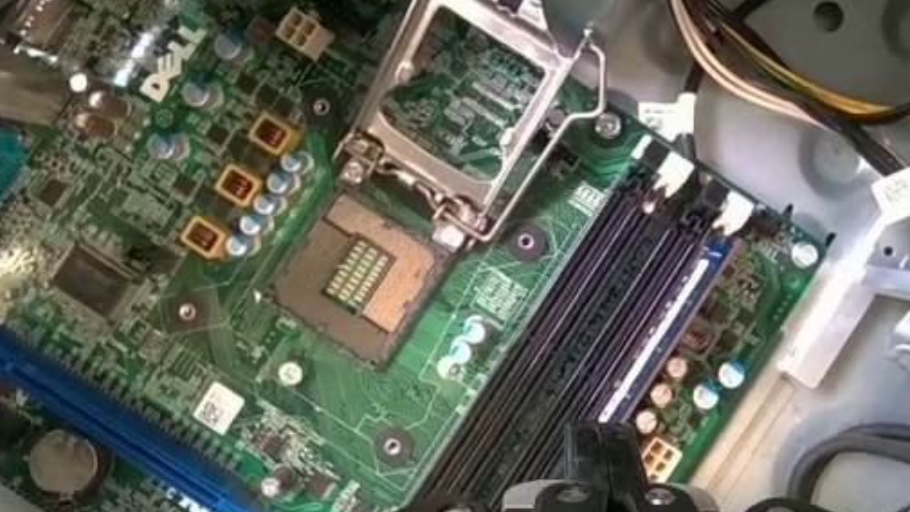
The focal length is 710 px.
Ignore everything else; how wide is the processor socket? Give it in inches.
1.6 inches
